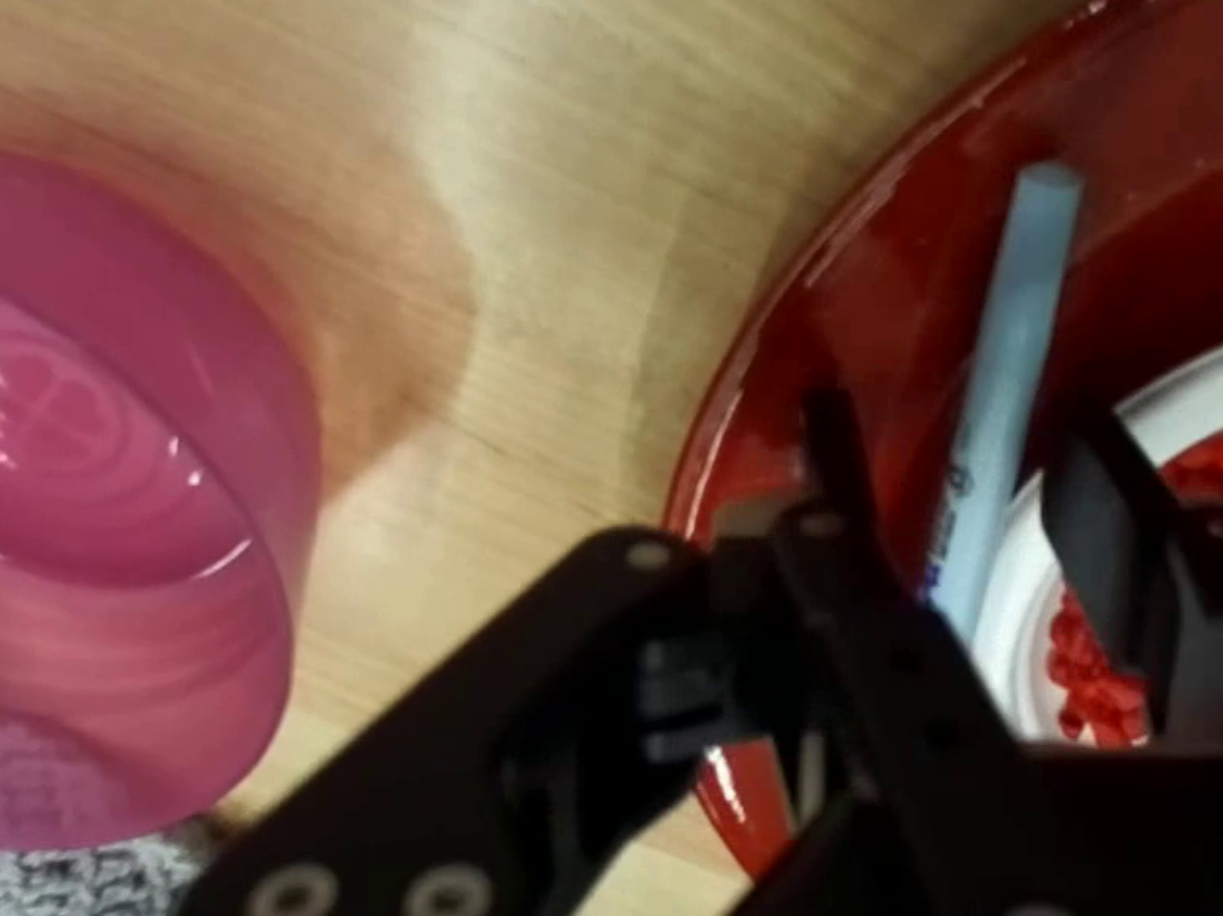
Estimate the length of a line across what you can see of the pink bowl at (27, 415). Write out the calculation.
Physical size: about 11.0 cm
Edge pixels: (28, 160), (28, 847)
Size in the image = 847 - 160 = 687 px
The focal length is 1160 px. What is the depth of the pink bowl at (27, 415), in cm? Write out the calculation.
Distance = focal length * physical size / size in the image = 1160 * 11.0 / 687 = 18.6 cm
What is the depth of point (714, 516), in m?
0.171
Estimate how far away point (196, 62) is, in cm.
16.9
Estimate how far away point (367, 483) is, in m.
0.207
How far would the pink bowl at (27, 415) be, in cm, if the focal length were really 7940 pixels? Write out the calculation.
Distance = focal length * physical size / size in the image = 7940 * 11.0 / 687 = 127.1 cm
